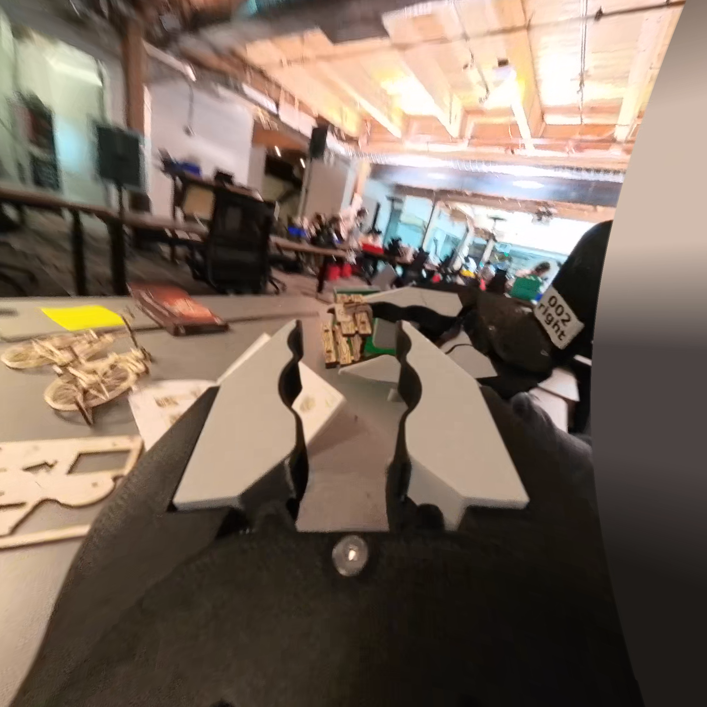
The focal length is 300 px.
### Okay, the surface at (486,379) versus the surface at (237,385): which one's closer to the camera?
the surface at (237,385)

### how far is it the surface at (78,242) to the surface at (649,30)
4.94 m

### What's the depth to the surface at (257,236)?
2.19 m

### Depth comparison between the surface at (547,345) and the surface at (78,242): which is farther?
the surface at (78,242)

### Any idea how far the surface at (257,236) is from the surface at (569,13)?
3.81 m

